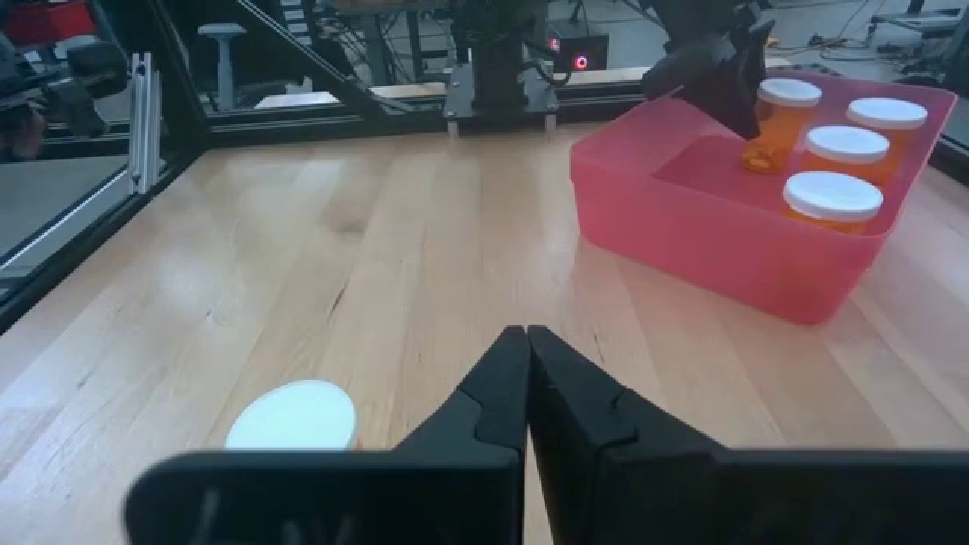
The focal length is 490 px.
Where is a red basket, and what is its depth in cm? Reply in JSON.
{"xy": [685, 212], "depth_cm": 29.3}
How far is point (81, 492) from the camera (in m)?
0.228
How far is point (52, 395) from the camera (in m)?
0.279
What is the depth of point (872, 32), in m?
3.330
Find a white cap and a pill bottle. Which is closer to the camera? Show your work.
White cap: at (828, 196), depth ≈ 26.5 cm
Pill bottle: at (789, 97), depth ≈ 38.6 cm
Depths: 26.5 < 38.6
Closer: white cap
